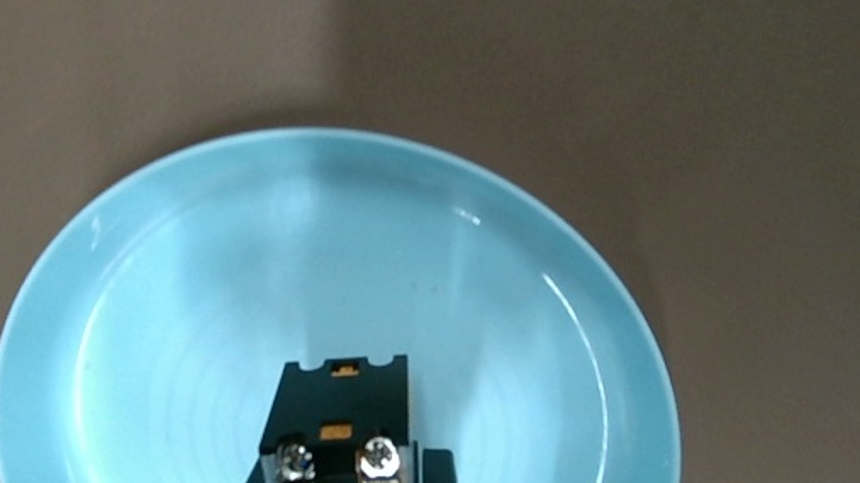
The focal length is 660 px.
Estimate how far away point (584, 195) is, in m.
0.17
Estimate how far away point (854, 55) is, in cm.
15.4
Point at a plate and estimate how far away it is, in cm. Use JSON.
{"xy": [258, 251], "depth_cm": 17.2}
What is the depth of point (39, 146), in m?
0.17
